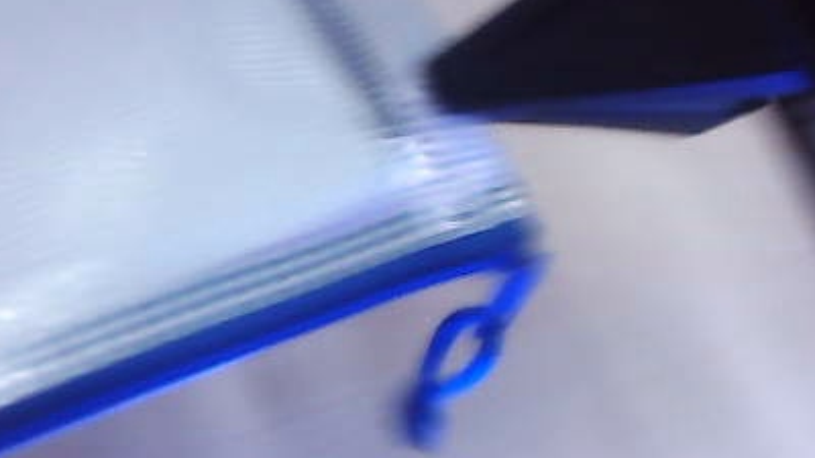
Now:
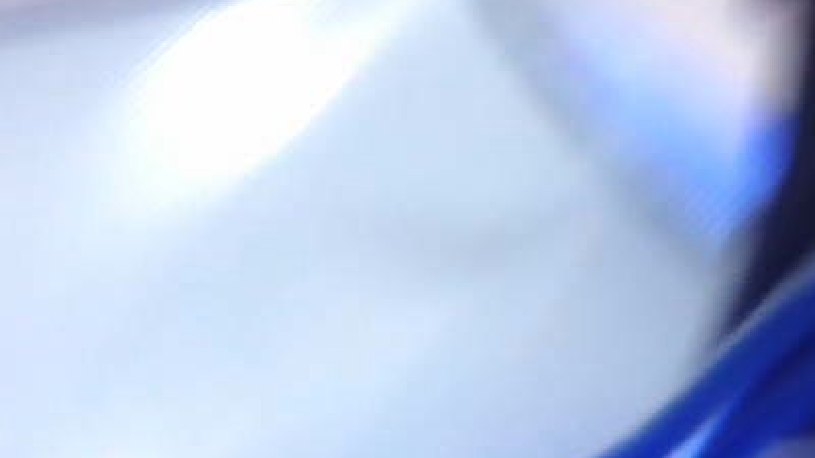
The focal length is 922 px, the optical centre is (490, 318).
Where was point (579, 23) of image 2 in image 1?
[552, 218]
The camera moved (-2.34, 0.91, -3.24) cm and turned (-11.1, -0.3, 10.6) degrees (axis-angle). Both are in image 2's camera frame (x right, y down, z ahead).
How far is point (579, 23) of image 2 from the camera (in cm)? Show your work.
Same point in image 1: (552, 218)
Lens distortion: small
With the camera's turn undone = (552, 218) rotated by (11.1, 0.3, -10.6) degrees = (522, 21)
Parallax in x = 522 − 579 = -57 px
Pixels from centre = 522 − 490 = 32 px
Depth = (focal length × move right − pixels from centre × move ahead) / parallax = (922 × (-2.34) − 32 × (-3.24)) / (-57) = (-2157.48 − (-103.68)) / (-57) = -2053.8 / (-57) = 36.0 cm
